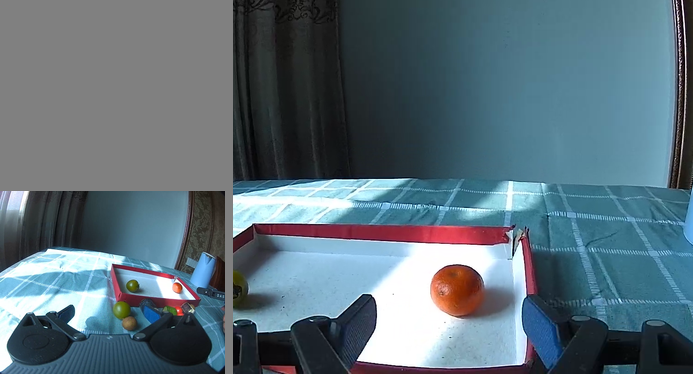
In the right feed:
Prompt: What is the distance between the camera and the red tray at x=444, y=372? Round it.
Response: Around 17 centimetres.

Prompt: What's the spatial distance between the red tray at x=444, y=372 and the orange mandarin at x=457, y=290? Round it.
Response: Roughly 9 centimetres in a straight line.

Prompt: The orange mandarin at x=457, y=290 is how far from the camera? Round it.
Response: Roughly 25 centimetres.

